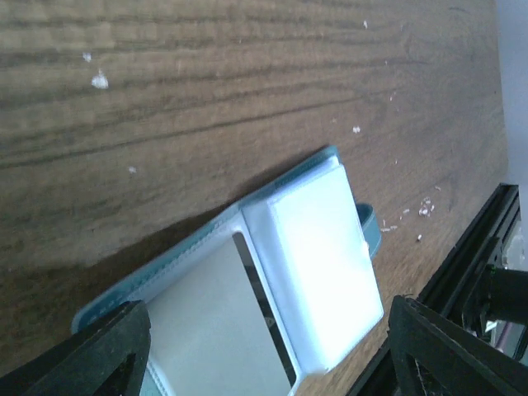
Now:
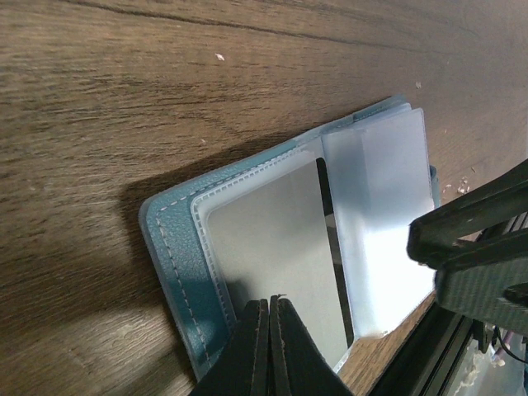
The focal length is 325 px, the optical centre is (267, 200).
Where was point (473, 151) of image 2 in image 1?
[435, 170]
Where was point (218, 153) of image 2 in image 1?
[138, 249]
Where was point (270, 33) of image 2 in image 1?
[180, 135]
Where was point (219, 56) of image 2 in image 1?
[131, 169]
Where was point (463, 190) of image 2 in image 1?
[425, 211]
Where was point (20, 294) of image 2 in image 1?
out of view
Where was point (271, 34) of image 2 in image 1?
[181, 136]
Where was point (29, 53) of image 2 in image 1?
out of view
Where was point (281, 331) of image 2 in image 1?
on the gripper
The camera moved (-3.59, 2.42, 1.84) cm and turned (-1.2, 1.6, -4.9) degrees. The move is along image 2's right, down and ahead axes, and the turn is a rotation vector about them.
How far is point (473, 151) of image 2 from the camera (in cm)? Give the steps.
Match in image 1: (435, 170)
Lens distortion: small
With the camera's turn undone = (435, 170) rotated by (1.2, -1.6, 4.9) degrees = (426, 178)
Disparity in x = 426 - 473 = -47 px
Pixels from centre = 426 - 267 = 159 px
Depth = (focal length × move right - pixels from centre × move ahead) / disparity = (325 × (-3.59) - 159 × 1.84) / (-47) = (-1166.75 - 292.56) / (-47) = -1459.31 / (-47) = 31.0 cm
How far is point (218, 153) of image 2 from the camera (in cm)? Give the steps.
Match in image 1: (138, 249)
Lens distortion: small
With the camera's turn undone = (138, 249) rotated by (1.2, -1.6, 4.9) degrees = (124, 231)
Disparity in x = 124 - 218 = -94 px
Pixels from centre = 124 - 267 = -143 px
Depth = (focal length × move right - pixels from centre × move ahead) / disparity = (325 × (-3.59) - (-143) × 1.84) / (-94) = (-1166.75 - (-263.12)) / (-94) = -903.63 / (-94) = 9.6 cm
